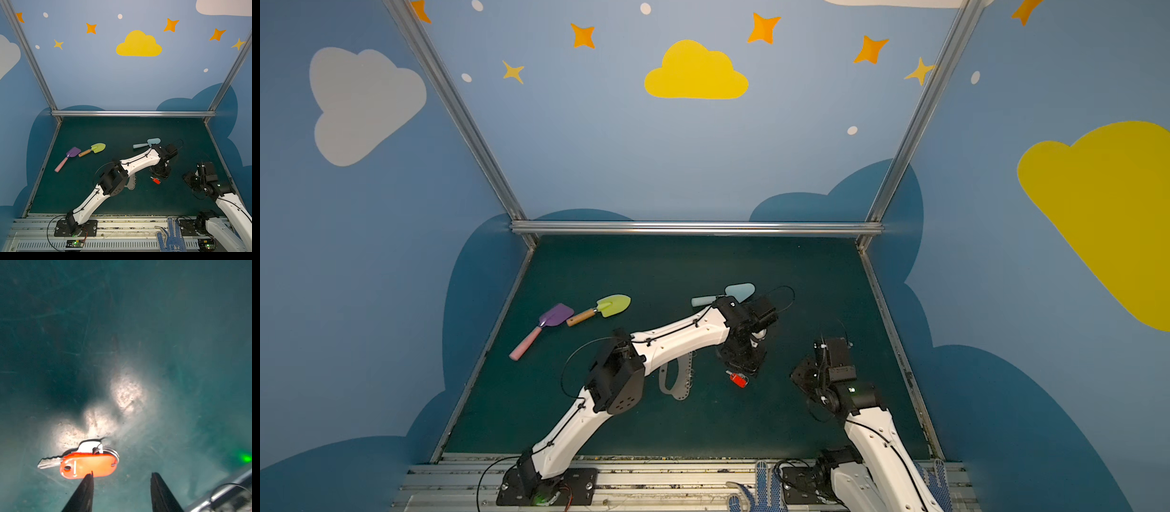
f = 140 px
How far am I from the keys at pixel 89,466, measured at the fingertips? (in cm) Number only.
4.2
